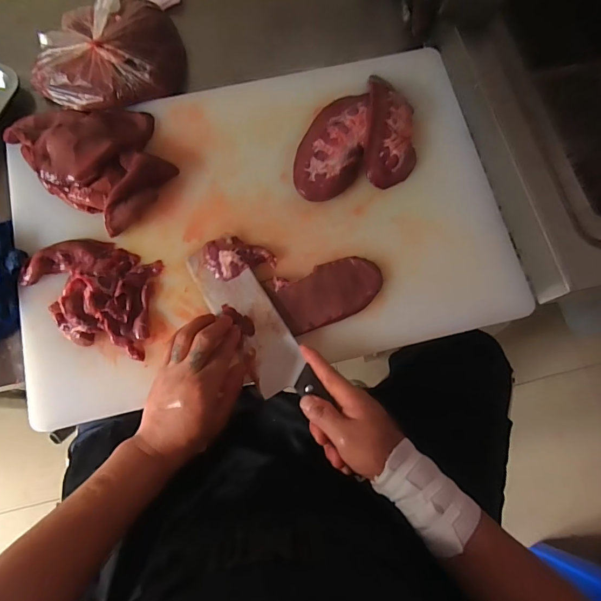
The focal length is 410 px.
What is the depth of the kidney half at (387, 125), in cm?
52.3
